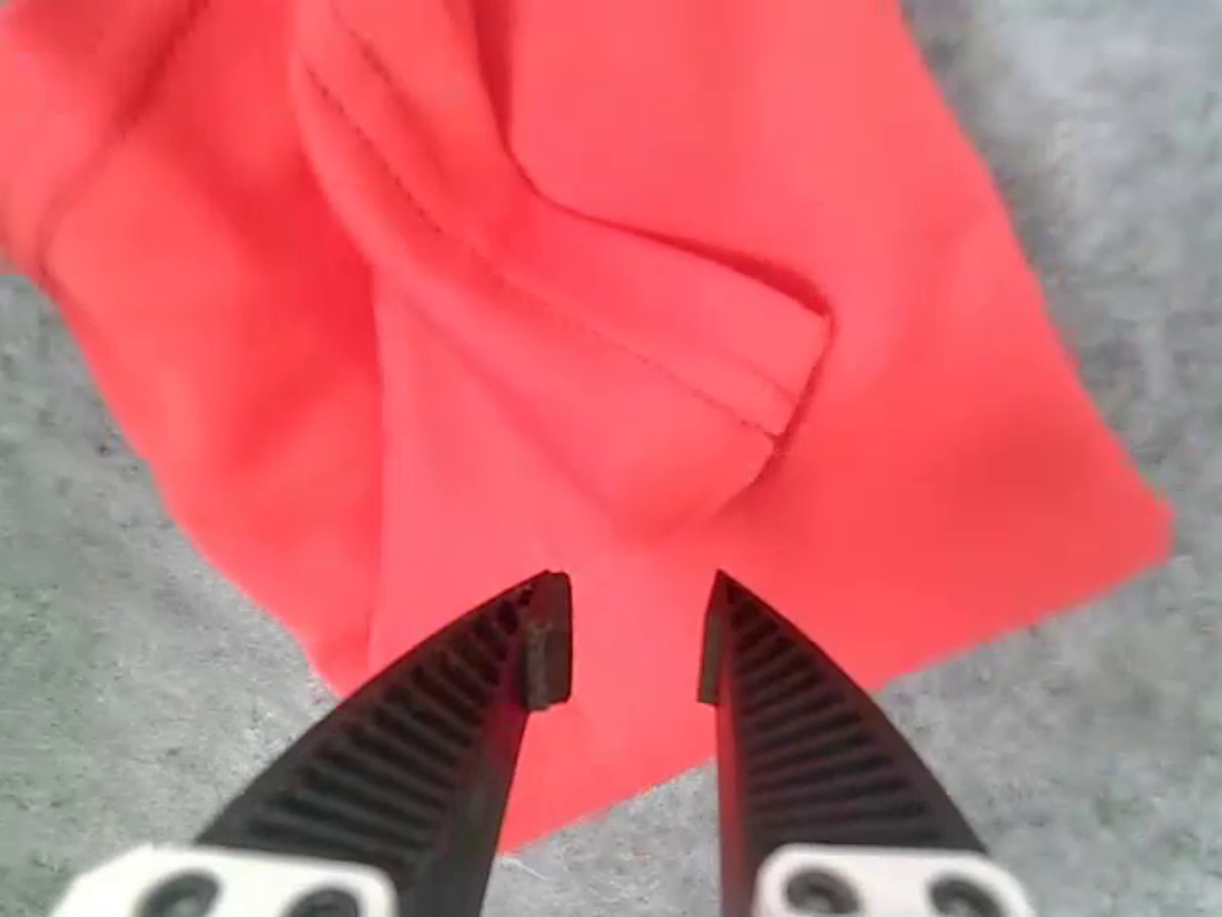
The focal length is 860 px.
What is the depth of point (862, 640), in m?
0.18
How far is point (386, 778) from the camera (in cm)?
8.8
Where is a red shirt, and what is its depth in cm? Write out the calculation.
Location: (629, 363)
Opposite edges: (166, 505), (939, 92)
Span in pixels = √((939 − 166)² + (505 − 92)²) = 876 px
True span ≈ 16.4 cm
Distance from the camera = focal length × true span / span in pixels = 860 × 16.4 / 876 = 16.1 cm
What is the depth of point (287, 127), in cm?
14.3
